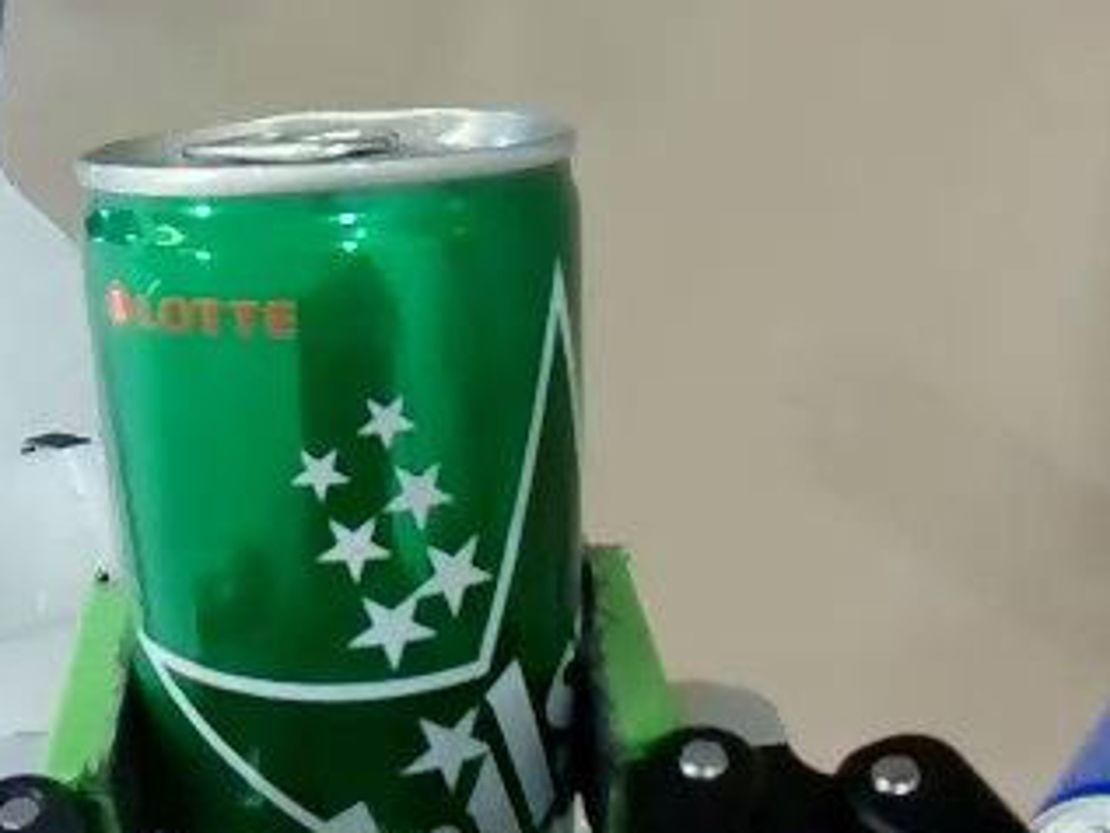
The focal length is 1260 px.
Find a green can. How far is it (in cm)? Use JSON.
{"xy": [334, 295], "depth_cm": 10.6}
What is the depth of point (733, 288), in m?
0.429
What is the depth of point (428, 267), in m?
0.106
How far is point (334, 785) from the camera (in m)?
0.116
